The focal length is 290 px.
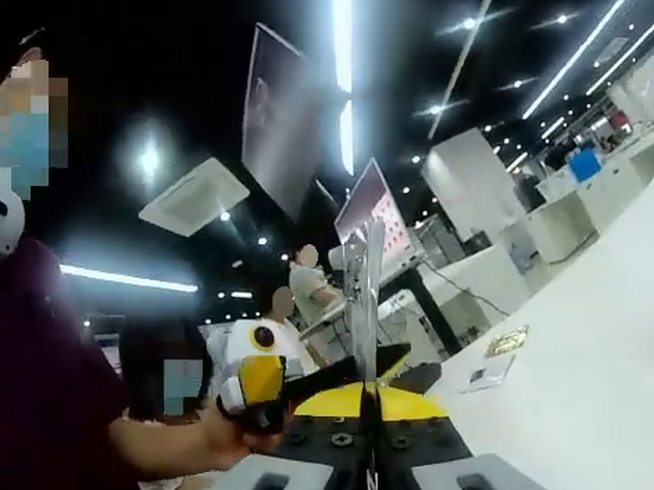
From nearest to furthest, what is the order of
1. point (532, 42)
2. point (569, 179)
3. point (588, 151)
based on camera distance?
point (588, 151) < point (569, 179) < point (532, 42)

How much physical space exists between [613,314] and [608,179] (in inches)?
100.51

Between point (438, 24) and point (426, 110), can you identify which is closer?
point (438, 24)

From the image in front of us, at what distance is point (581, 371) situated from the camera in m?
0.17

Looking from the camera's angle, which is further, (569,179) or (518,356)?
(569,179)

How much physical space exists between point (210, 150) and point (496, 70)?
3889 millimetres

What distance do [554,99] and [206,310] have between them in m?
7.49

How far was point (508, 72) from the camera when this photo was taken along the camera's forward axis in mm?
3282

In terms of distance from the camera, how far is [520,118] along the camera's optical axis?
4268mm

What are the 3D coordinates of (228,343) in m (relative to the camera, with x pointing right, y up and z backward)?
(-0.098, -0.093, -0.262)

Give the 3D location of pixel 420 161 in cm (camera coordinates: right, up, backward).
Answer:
(164.2, 153.0, -497.7)

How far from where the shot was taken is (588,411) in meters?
0.12

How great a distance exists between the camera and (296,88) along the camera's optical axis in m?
0.63

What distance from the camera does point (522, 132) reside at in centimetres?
424.4

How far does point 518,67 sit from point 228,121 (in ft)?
13.55

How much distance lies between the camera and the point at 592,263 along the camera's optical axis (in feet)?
1.17

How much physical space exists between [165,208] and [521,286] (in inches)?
124.35

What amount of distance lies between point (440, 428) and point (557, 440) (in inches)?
6.20

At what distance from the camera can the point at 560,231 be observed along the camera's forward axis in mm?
2621

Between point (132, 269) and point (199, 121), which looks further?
point (132, 269)

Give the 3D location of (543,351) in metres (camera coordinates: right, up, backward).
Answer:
(0.243, -0.122, -0.251)

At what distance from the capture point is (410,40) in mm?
2361

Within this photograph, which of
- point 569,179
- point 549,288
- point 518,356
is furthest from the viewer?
point 569,179
